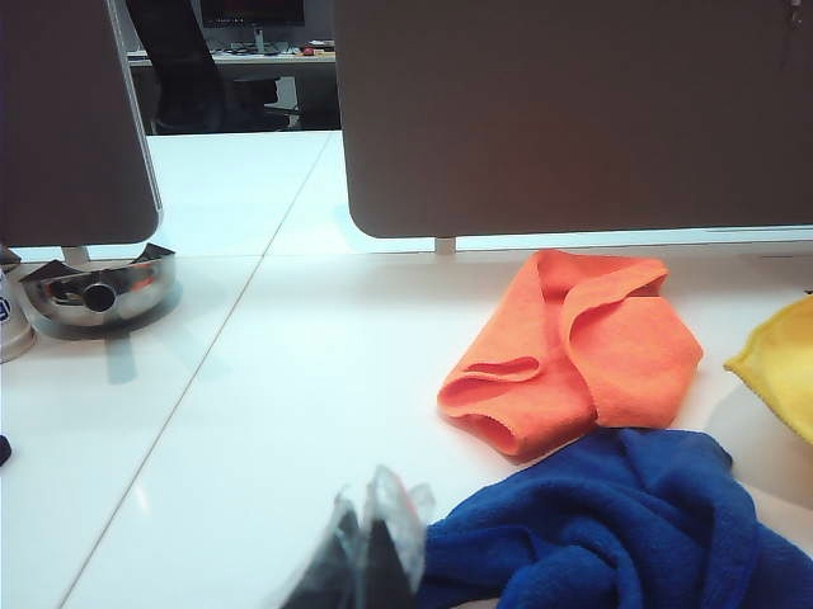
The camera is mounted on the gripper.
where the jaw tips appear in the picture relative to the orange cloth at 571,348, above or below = below
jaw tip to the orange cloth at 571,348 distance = 30.9 cm
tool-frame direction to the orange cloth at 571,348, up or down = down
